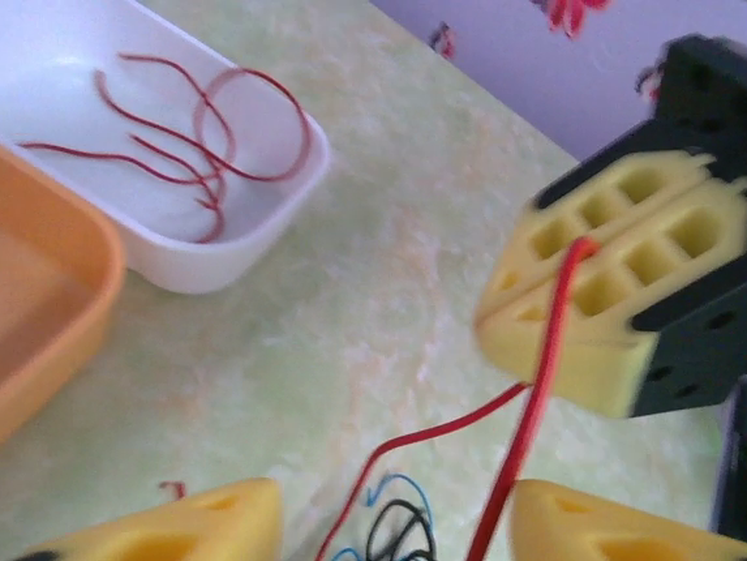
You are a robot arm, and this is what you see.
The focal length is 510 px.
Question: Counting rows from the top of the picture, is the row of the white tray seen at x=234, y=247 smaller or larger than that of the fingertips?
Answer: The row number is smaller for the white tray seen at x=234, y=247.

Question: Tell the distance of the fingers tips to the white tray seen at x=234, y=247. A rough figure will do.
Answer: Estimated at 22 centimeters.

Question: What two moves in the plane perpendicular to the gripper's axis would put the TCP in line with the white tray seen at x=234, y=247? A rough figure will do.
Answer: You'd move 9 centimeters left and 4 centimeters down.

